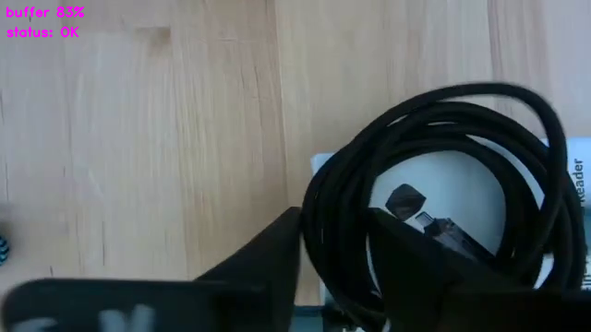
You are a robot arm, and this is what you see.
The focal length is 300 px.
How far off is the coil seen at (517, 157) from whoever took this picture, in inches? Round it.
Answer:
4 in
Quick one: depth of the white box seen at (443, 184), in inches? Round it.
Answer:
5 in
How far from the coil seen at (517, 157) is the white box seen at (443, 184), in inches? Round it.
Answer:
1 in
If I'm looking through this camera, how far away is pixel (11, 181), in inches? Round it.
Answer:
5 in
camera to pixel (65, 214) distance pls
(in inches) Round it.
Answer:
5 in
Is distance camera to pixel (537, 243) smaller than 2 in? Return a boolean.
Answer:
false
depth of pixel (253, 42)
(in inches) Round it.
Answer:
5 in
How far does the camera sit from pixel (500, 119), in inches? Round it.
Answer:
4 in
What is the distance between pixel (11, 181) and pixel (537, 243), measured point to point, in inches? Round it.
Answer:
8 in
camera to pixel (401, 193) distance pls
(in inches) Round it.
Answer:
4 in
